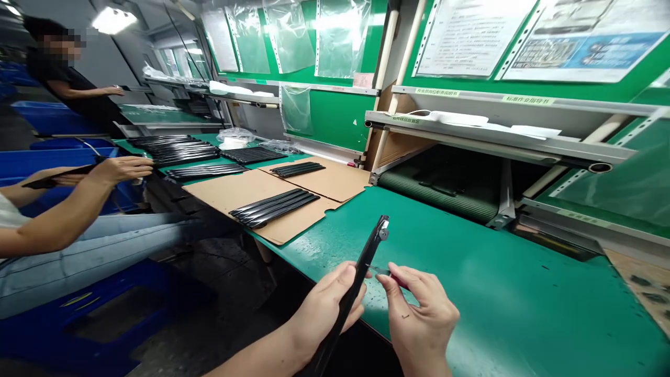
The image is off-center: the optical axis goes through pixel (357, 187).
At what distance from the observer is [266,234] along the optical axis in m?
0.420

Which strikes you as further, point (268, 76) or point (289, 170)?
point (268, 76)

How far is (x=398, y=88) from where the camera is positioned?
23.19 inches

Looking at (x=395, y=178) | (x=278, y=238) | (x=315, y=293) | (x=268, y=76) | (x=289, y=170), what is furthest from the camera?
(x=268, y=76)

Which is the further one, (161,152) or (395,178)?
(161,152)

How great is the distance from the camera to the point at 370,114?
0.560 metres

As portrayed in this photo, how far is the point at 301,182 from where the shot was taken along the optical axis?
68.1 centimetres

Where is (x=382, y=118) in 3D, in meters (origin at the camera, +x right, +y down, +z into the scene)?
(0.081, -0.304, 0.549)

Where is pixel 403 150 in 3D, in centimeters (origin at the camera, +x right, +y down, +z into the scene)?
(21.1, -23.4, 77.6)

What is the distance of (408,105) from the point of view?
0.669 meters

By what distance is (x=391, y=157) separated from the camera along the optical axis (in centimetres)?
79.8

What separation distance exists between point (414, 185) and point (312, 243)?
440 mm

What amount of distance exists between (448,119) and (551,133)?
21.9 cm

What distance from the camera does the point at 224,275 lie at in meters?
1.102

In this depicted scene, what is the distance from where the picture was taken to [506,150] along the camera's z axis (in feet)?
1.448

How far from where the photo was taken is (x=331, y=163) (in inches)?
36.63

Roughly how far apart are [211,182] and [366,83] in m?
0.786

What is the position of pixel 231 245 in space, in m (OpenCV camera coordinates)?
(-1.021, 0.616, 1.343)

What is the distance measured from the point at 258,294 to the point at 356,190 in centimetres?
110.7

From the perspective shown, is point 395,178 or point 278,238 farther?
point 395,178

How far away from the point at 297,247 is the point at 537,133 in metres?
0.652

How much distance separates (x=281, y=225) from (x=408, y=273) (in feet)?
1.182

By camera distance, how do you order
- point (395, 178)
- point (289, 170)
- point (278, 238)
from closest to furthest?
point (278, 238) → point (395, 178) → point (289, 170)
